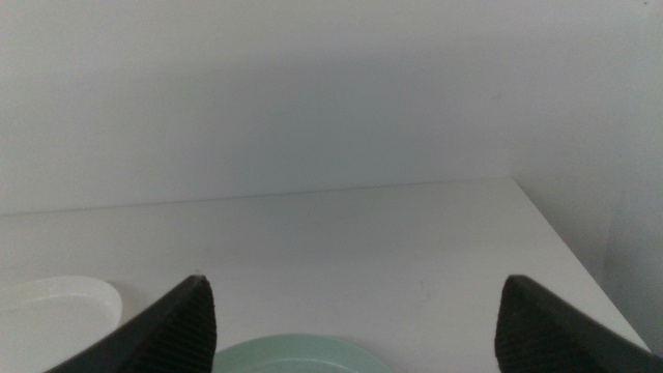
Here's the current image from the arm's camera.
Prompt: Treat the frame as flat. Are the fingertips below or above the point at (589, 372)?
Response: Above.

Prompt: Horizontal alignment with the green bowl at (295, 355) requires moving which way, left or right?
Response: Left.

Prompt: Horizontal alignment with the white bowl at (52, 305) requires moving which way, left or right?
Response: Left.

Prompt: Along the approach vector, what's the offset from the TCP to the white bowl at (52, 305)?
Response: Around 0.287 m.

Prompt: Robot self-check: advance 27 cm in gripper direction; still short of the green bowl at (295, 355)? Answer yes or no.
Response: No.

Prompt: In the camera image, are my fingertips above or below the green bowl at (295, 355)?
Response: Above.

